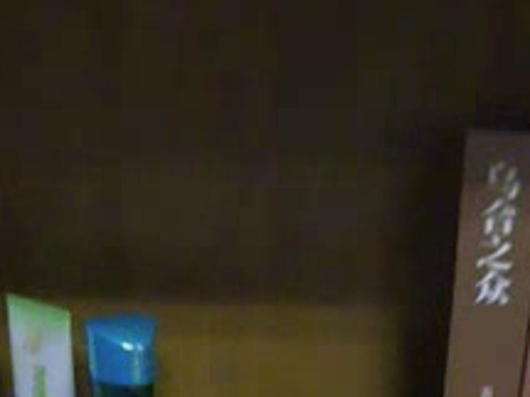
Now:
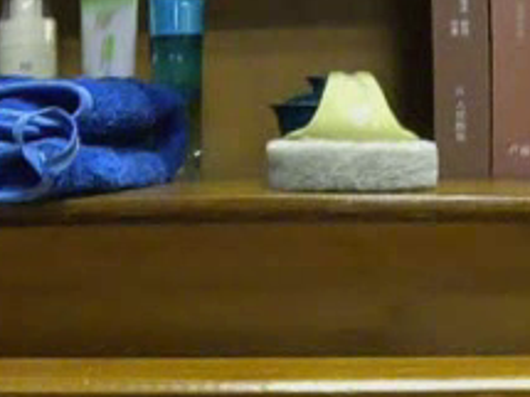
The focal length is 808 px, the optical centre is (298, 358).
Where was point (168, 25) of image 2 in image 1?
[112, 371]
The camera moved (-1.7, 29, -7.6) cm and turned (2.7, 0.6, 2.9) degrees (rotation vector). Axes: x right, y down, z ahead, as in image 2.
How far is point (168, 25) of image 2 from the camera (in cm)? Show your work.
Match in image 1: (112, 371)
Lens distortion: too large to triangulate
Estimated depth ≈ 49.9 cm
